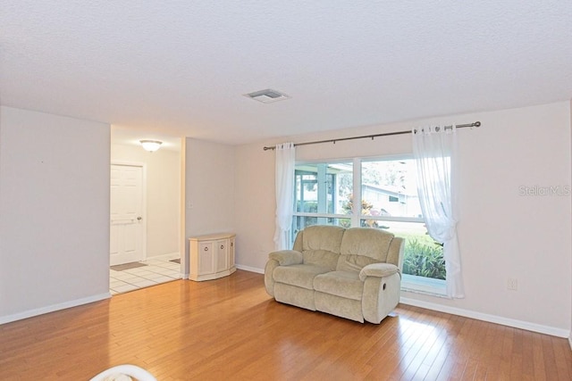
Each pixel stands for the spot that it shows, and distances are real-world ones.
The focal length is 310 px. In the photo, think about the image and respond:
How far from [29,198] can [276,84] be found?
327 centimetres

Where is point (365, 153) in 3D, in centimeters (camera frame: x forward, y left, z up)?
(456, -115, 55)

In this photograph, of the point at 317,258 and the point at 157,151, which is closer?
the point at 317,258

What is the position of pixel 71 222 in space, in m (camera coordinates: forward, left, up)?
(4.05, 2.77, -0.42)

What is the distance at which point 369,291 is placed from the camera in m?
3.35

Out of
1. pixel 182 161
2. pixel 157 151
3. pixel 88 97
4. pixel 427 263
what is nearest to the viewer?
pixel 88 97

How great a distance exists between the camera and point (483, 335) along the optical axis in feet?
10.5

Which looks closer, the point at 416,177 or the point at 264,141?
the point at 416,177

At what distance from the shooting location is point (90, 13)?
170cm

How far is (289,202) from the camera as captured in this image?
5.30m

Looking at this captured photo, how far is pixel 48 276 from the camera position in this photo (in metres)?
3.84

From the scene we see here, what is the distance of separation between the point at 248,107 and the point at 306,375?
269 cm

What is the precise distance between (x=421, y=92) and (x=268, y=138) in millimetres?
3049

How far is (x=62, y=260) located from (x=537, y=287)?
18.2 ft

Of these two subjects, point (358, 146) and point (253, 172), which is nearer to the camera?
point (358, 146)

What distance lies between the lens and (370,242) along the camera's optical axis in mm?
4035

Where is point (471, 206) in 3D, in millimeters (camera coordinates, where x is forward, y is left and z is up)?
(3746, -2220, -193)

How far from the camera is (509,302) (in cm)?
349

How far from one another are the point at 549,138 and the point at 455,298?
80.9 inches

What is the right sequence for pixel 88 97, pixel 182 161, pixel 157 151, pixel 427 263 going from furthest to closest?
1. pixel 157 151
2. pixel 182 161
3. pixel 427 263
4. pixel 88 97

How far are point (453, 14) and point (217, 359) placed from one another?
3.04 meters

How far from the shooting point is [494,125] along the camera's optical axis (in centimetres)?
360

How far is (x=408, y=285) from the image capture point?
4199 mm
